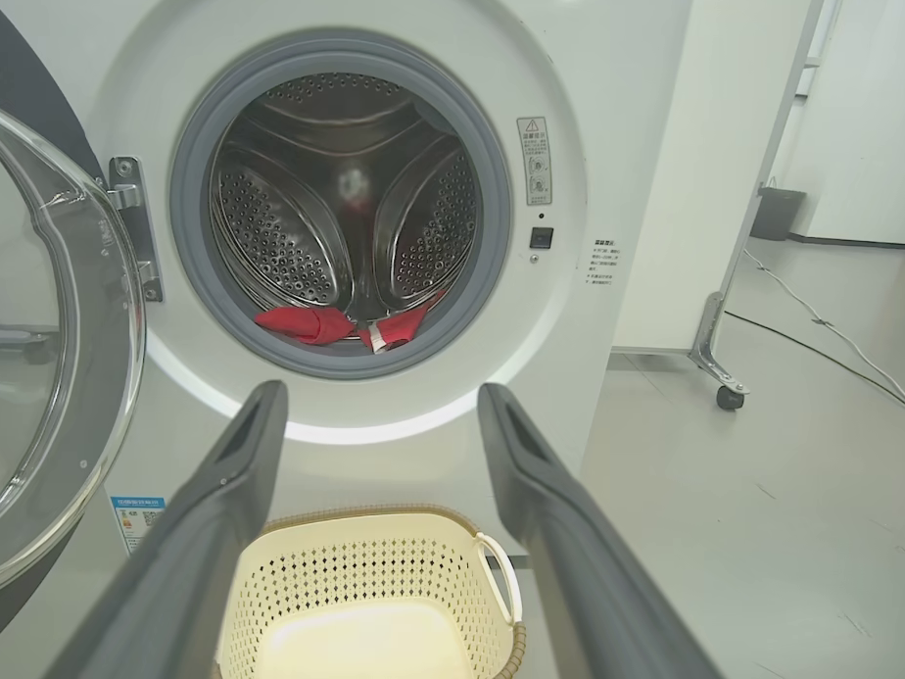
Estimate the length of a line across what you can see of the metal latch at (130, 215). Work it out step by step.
Physical size ≈ 13.5 cm
Endpoints: (119, 157), (145, 296)
Apparent size = √((145 − 119)² + (296 − 157)²) = 141 px
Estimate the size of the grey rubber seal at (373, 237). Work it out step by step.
Physical size ≈ 33.5 cm
Endpoints: (217, 81), (464, 328)
Apparent size = √((464 − 217)² + (328 − 81)²) = 349 px
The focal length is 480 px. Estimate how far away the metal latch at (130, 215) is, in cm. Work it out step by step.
Distance = focal length × physical size / apparent size = 480 × 13.5 / 141 = 46.0 cm
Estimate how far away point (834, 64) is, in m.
2.584
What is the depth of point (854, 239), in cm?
291.0
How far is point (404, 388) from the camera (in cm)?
55.6
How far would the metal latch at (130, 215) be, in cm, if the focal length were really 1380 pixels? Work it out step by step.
Distance = focal length × physical size / apparent size = 1380 × 13.5 / 141 = 132.1 cm
